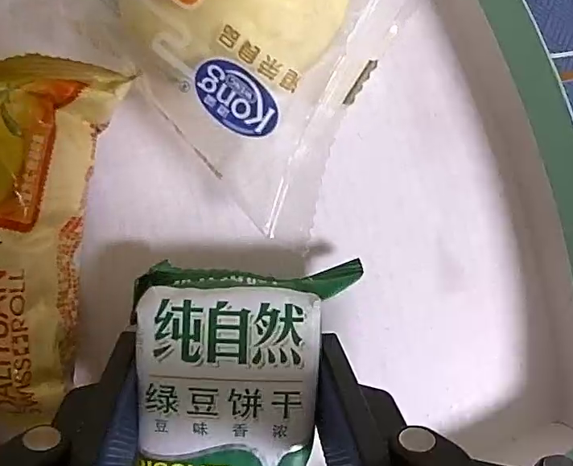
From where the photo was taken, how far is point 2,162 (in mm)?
89

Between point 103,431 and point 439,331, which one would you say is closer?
point 103,431

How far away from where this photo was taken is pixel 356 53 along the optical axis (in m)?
0.095

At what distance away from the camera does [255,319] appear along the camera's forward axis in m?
0.104

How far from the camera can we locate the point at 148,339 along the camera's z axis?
102 millimetres

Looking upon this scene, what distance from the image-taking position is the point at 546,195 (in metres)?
0.125

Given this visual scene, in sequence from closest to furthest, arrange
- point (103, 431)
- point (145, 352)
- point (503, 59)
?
point (103, 431), point (145, 352), point (503, 59)

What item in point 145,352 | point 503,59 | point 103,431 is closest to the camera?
point 103,431

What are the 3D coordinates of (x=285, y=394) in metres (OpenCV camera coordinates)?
(0.000, 0.034, 0.102)

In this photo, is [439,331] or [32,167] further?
[439,331]

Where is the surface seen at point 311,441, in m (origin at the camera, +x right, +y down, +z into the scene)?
(0.006, 0.046, 0.103)

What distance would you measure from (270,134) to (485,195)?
0.072m

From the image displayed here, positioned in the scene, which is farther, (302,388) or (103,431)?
(302,388)

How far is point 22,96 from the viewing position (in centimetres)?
9.1

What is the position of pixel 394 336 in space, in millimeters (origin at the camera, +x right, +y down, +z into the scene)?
(30, 28, 131)

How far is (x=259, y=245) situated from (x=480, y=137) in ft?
0.234

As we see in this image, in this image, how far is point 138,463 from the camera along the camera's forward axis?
3.99 inches

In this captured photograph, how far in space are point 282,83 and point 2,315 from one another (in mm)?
74

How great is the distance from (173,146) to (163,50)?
0.040m

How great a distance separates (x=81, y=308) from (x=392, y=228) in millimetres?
88

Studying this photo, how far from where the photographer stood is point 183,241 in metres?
0.129

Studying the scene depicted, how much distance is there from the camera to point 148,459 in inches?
3.90

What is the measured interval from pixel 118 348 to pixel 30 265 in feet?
0.088
